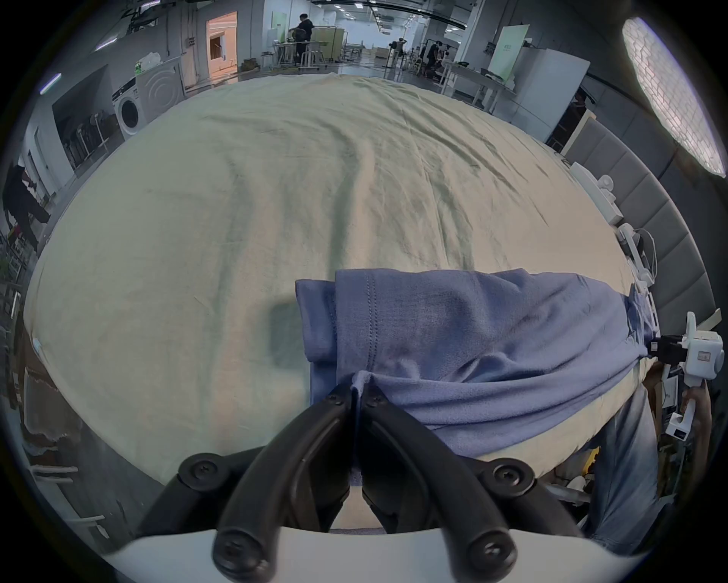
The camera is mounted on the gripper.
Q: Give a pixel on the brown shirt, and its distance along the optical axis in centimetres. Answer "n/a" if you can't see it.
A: n/a
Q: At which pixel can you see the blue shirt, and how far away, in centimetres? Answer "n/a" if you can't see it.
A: (471, 338), 12 cm
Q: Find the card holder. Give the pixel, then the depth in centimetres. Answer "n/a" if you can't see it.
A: n/a
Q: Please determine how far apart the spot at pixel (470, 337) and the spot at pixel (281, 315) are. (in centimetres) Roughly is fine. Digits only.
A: 12
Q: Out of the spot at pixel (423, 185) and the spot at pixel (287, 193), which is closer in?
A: spot at pixel (287, 193)
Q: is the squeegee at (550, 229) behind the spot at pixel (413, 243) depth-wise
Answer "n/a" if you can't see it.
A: n/a
